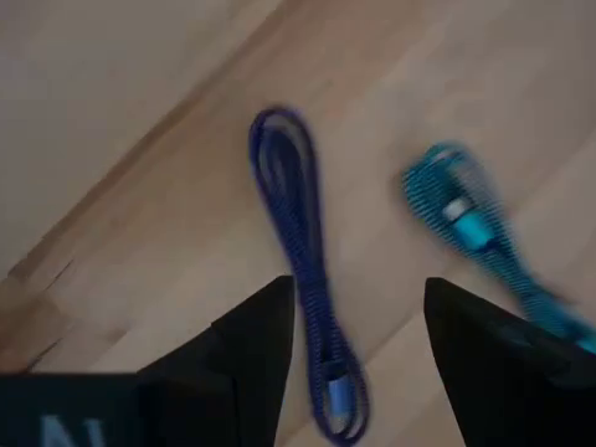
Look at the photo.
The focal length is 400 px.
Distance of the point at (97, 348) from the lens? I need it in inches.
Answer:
Roughly 6.4 in
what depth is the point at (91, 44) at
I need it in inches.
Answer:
Roughly 5.4 in
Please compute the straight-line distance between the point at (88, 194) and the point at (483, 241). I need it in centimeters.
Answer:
Roughly 15.9 cm
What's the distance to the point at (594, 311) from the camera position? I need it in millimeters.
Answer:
Roughly 215 mm
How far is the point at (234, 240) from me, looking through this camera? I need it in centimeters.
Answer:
Roughly 16.3 cm
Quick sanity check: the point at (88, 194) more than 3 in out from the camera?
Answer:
Yep
